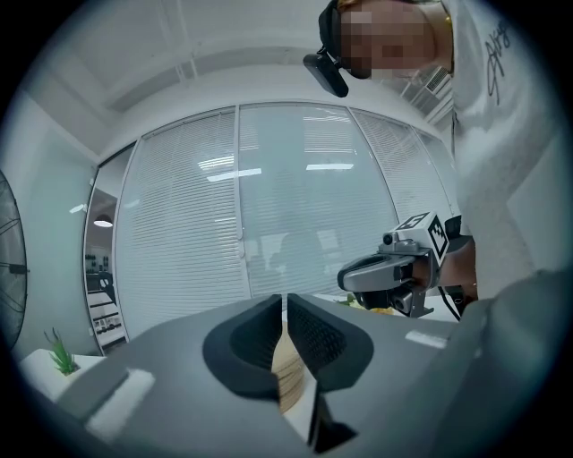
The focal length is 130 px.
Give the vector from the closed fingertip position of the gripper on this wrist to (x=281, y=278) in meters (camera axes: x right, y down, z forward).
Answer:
(-0.038, 0.222, 0.587)

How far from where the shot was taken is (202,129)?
2.896 ft

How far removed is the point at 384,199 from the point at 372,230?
0.282 meters

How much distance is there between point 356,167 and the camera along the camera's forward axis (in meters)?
0.893

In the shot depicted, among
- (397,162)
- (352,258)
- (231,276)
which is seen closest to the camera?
(231,276)

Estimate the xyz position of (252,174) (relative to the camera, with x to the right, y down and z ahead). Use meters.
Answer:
(-0.216, -0.335, 0.808)

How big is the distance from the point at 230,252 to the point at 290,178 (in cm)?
57.2

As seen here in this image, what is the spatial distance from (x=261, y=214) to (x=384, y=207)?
85.4cm

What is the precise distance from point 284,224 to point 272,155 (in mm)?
495

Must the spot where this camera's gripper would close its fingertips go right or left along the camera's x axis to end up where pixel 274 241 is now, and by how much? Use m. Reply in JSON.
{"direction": "left", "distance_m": 0.078}

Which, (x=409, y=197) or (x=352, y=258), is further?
(x=409, y=197)

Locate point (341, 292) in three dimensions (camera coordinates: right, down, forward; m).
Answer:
(0.315, 0.375, 0.707)

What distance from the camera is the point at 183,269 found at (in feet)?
2.162

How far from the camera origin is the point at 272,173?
2.692ft

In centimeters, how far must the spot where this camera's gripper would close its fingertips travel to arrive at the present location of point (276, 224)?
65.2

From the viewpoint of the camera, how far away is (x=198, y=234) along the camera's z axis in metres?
0.708

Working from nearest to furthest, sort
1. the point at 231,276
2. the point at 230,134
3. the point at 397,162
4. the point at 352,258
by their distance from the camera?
1. the point at 231,276
2. the point at 352,258
3. the point at 230,134
4. the point at 397,162

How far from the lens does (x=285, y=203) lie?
2.576ft

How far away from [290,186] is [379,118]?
1.494 m

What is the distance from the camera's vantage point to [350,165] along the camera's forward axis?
2.929 feet

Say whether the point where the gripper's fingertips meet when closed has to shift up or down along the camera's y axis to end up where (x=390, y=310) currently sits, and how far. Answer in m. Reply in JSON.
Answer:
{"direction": "down", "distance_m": 0.180}

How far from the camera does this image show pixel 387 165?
3.091 feet

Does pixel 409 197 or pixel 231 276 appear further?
pixel 409 197

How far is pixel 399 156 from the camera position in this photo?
39.39 inches

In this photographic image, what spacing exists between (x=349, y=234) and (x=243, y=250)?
63.0cm

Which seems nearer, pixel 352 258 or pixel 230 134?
pixel 352 258

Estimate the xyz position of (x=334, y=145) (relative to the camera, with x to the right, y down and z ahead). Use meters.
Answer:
(0.367, -0.640, 0.920)
